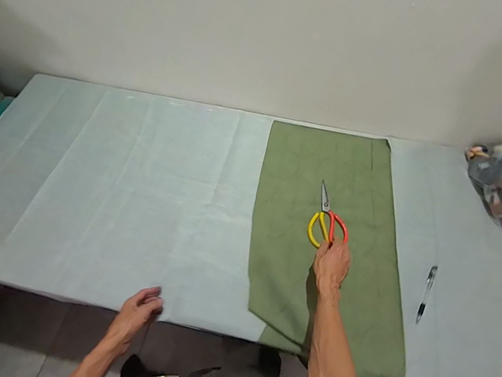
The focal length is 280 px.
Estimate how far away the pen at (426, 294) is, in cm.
72.2
